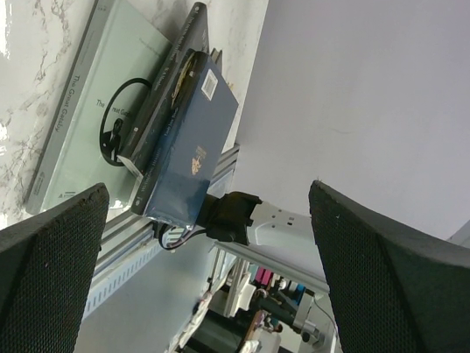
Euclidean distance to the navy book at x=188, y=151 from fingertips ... 30.0 cm
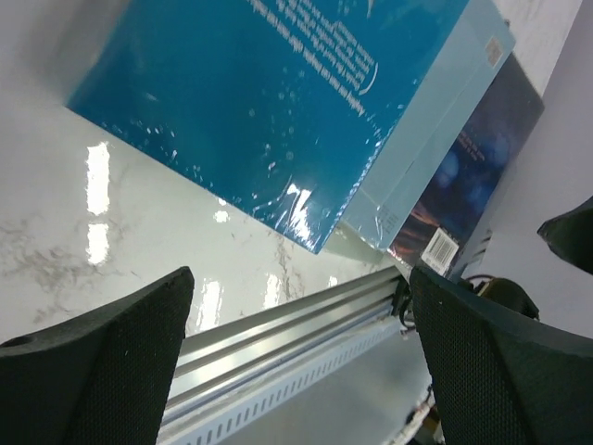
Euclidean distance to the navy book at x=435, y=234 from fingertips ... 20.2 cm
